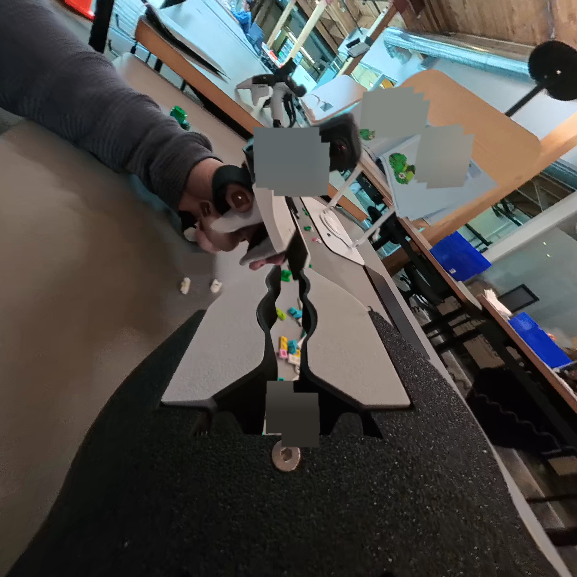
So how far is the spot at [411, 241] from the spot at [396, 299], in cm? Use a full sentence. The distance from the spot at [411, 241] to the spot at [396, 299] is 166.9 cm.
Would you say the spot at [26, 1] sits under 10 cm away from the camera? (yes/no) No
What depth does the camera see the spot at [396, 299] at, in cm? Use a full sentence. The spot at [396, 299] has a depth from the camera of 64.0 cm.
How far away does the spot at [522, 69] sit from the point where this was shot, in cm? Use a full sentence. The range from the camera to the spot at [522, 69] is 293.1 cm.
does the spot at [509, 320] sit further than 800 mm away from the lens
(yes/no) Yes
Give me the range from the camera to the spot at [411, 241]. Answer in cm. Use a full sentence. Seen from the camera, the spot at [411, 241] lies at a depth of 205.9 cm.
